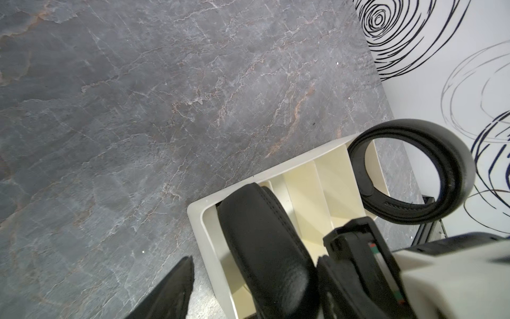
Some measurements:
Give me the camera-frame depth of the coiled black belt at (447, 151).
18.1 centimetres
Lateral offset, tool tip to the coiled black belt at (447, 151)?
right 19.7 centimetres
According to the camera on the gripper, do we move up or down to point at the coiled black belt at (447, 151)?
up
